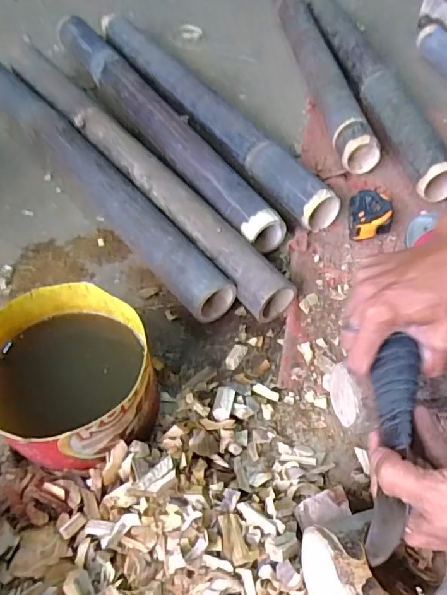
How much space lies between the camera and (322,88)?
0.792 meters

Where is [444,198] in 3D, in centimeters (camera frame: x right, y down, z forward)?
(31.2, -13.9, 66.1)

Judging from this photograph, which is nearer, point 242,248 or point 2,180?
point 242,248

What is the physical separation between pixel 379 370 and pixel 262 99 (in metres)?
0.670

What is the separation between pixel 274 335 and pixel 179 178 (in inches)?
9.87

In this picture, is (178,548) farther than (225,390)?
No

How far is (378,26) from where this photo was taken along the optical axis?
1017 millimetres

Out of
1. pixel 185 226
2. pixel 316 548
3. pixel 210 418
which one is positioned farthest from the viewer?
pixel 185 226

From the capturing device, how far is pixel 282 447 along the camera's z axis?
45.0cm

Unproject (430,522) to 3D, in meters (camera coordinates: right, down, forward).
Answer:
(0.117, 0.127, 0.248)

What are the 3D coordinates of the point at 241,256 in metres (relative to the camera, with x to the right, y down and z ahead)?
(0.021, -0.045, 0.540)

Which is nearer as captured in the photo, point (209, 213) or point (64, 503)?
point (64, 503)

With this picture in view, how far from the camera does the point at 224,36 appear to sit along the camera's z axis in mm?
1009

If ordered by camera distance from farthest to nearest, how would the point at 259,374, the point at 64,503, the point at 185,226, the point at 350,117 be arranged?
the point at 350,117 > the point at 185,226 > the point at 259,374 > the point at 64,503

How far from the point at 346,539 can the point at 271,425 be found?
0.561 ft

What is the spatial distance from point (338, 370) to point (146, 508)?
214 millimetres

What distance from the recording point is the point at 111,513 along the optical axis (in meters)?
0.395

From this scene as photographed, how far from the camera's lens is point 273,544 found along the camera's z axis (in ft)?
1.171

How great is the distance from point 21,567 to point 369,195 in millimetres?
563

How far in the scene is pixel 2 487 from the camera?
1.400ft

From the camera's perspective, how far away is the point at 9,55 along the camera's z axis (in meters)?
0.857

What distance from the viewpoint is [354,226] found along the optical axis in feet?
2.010

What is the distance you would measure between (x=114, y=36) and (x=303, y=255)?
25.02 inches
